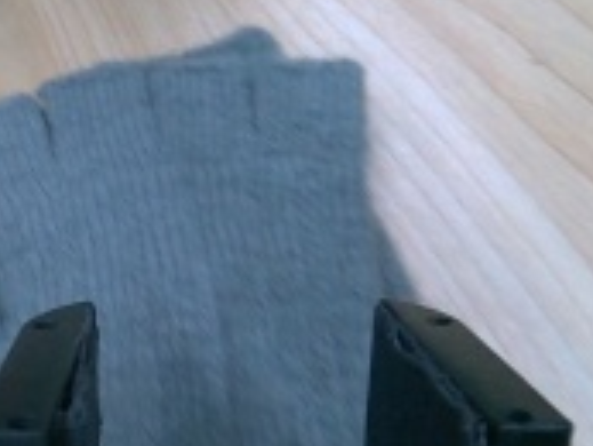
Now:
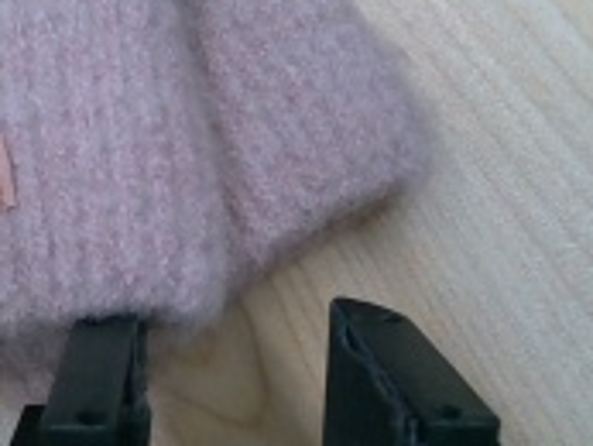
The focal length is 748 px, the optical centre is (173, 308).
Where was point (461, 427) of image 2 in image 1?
on the gripper
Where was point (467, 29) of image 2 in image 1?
out of view
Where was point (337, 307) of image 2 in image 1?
on the gripper
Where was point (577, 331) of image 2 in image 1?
out of view
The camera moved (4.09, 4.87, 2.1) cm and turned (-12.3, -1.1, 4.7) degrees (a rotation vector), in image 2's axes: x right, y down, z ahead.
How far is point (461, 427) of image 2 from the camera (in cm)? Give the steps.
In image 1: it moves with the camera, so can't triangulate
Estimated depth ≈ 7.0 cm
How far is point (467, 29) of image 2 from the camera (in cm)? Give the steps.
In image 1: out of view, so can't triangulate
Estimated depth ≈ 12.8 cm
